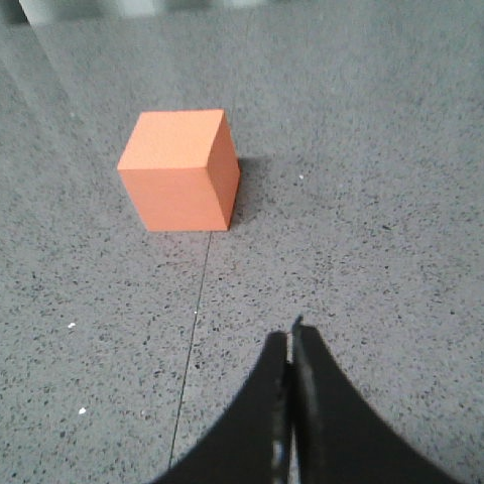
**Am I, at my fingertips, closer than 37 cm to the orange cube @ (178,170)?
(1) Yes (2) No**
1

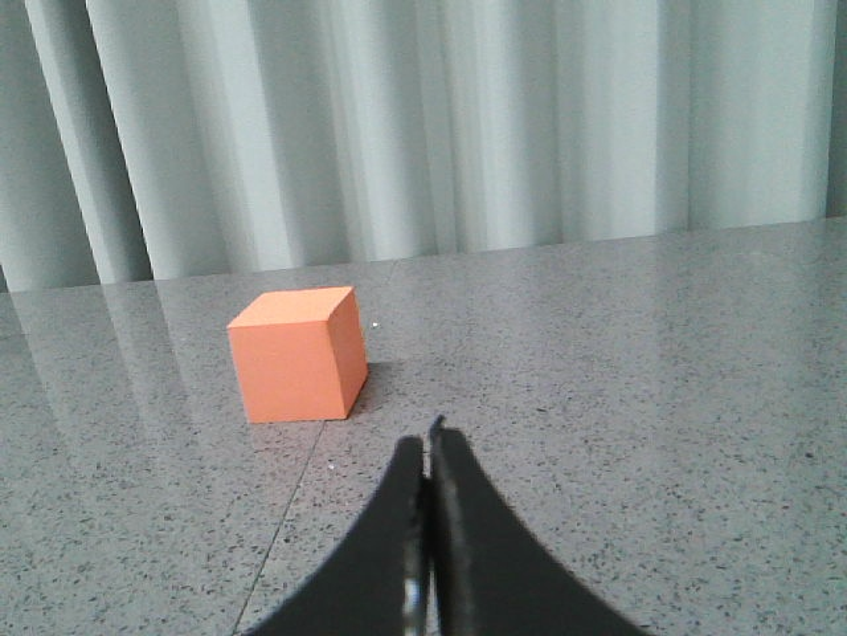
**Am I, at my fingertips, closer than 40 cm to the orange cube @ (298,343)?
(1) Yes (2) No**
1

